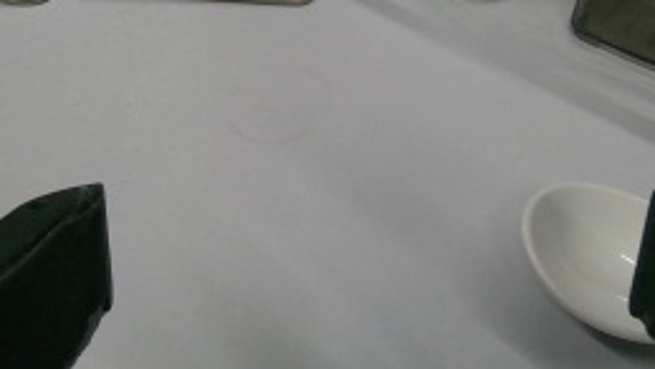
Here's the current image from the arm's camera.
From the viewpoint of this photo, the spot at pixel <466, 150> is 0.18 m away.
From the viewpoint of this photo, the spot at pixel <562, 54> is 0.20 m away.
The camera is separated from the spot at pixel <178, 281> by 0.16 m.
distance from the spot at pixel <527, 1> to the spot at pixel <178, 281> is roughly 0.17 m
